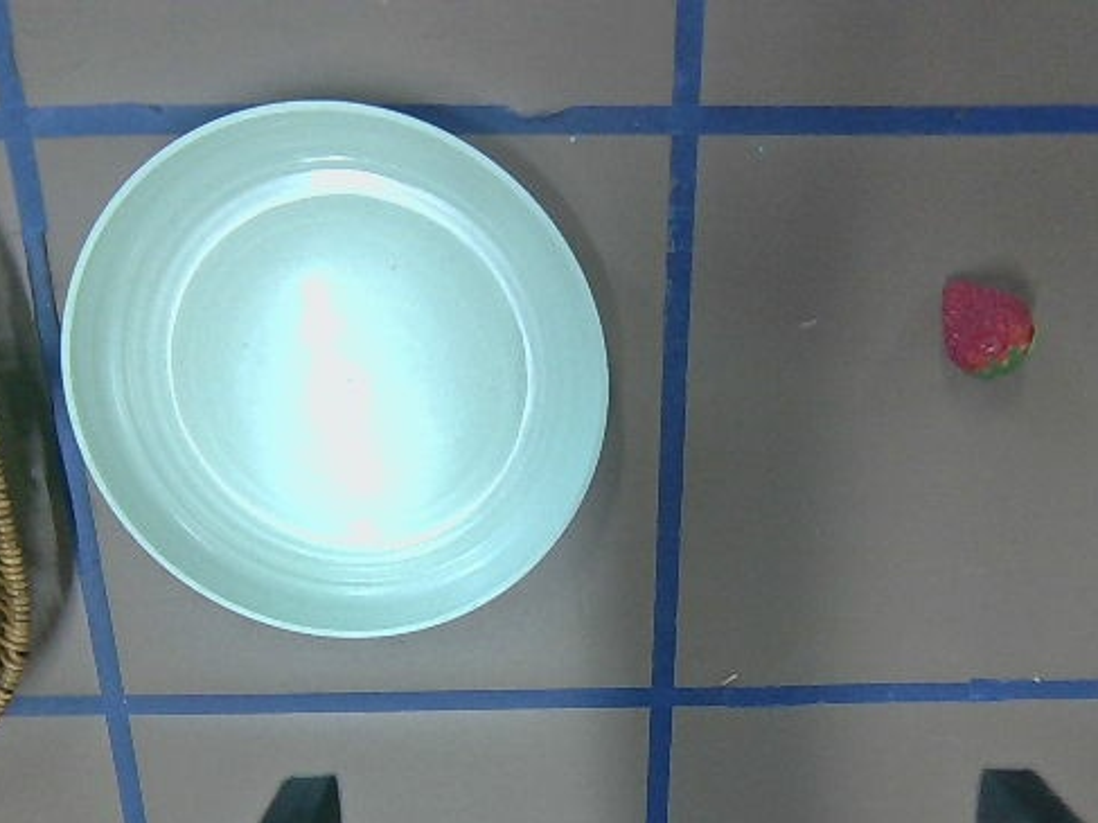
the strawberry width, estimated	3.2 centimeters.
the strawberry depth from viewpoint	38.4 centimeters.
